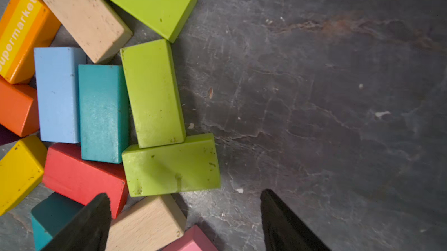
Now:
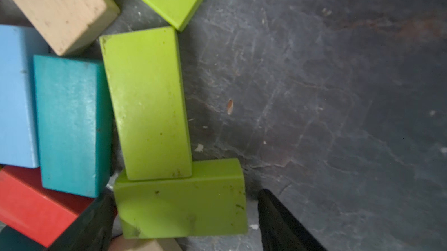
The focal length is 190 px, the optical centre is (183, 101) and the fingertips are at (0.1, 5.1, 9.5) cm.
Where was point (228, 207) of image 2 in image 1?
[203, 165]
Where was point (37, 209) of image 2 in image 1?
[77, 176]
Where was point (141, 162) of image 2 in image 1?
[148, 133]
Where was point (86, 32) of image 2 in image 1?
[111, 47]
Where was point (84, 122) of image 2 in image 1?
[109, 107]
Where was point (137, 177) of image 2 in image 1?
[146, 145]
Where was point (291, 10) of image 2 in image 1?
[245, 22]
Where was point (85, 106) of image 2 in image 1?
[110, 95]
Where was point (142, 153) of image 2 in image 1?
[148, 126]
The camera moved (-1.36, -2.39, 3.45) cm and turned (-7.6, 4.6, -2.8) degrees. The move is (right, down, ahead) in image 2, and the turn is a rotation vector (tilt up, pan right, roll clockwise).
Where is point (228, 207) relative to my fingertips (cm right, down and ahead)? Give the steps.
Match in image 1: (203, 165)
Lens distortion: small
With the camera's turn undone = (203, 165) rotated by (7.6, -4.6, 2.8) degrees = (185, 138)
Parallax in y = 138 - 207 = -69 px
Pixels from centre = 138 - 101 = 37 px
Depth = (focal length * move down - pixels from centre * move ahead) / parallax = (190 * (-2.39) - 37 * 3.45) / (-69) = (-454.1 - 127.65) / (-69) = -581.75 / (-69) = 8.4 cm
Right of the camera: about 2.0 cm
Down from the camera: about 4.4 cm
Offset = (right, down, depth) - fingertips = (2.0, 4.4, 8.4) - (0.1, 5.1, 9.5) = (1.9, -0.7, -1.1) cm
Would the fingertips close on that exact spot? maybe
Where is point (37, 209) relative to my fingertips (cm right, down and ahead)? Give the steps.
Match in image 1: (77, 176)
Lens distortion: small
With the camera's turn undone = (77, 176) rotated by (7.6, -4.6, 2.8) degrees = (58, 146)
Parallax in y = 146 - 209 = -63 px
Pixels from centre = 146 - 101 = 45 px
Depth = (focal length * move down - pixels from centre * move ahead) / parallax = (190 * (-2.39) - 45 * 3.45) / (-63) = (-454.1 - 155.25) / (-63) = -609.35 / (-63) = 9.7 cm
Right of the camera: about -7.5 cm
Down from the camera: about 5.2 cm
Offset = (right, down, depth) - fingertips = (-7.5, 5.2, 9.7) - (0.1, 5.1, 9.5) = (-7.6, 0.1, 0.2) cm
Would the fingertips close on that exact spot? no
